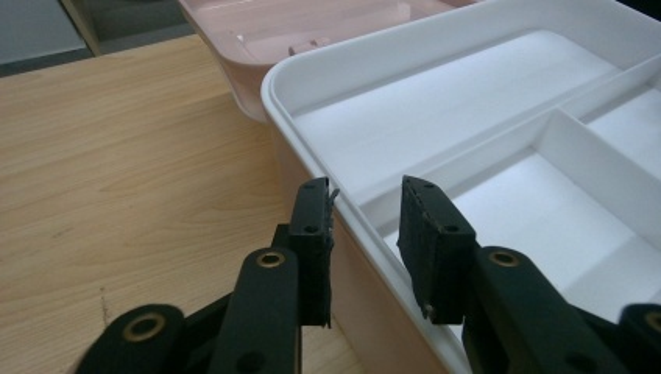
Q1. Say the depth of the spot at 340,66.
A1. 16.4 cm.

Q2. How far does the camera sit from the spot at 334,337?
A2. 20.5 cm.

Q3. Camera-wise, the spot at 22,134 or the spot at 342,206, which is closer?
A3. The spot at 342,206.

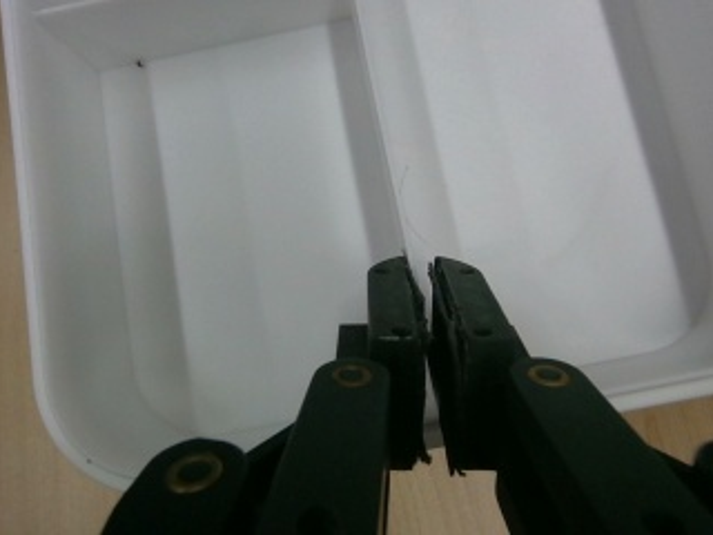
Q4. Say the depth of the spot at 662,446.
A4. 24.3 cm.

Q5. How far does the camera sit from the spot at 12,224?
A5. 27.2 cm.

Q6. Camera-wise, the spot at 212,493 or the spot at 18,275, which is closer?
A6. The spot at 212,493.

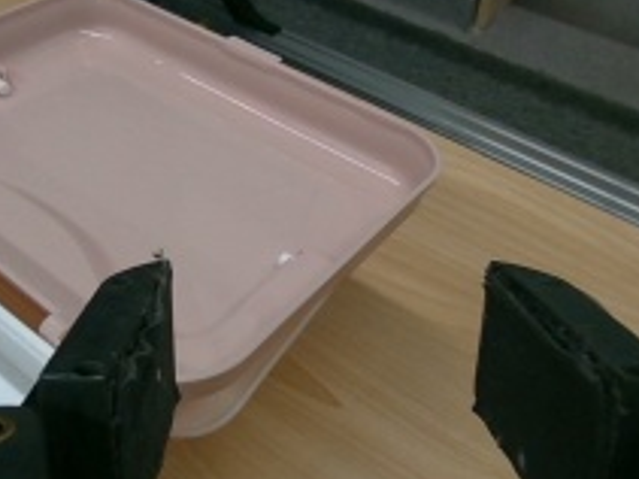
Q7. Say the depth of the spot at 49,4.
A7. 32.2 cm.

Q8. How far does the camera sit from the spot at 555,207?
A8. 38.3 cm.

Q9. Camera-wise, the spot at 213,83 or the spot at 434,222, which is closer?
A9. The spot at 213,83.

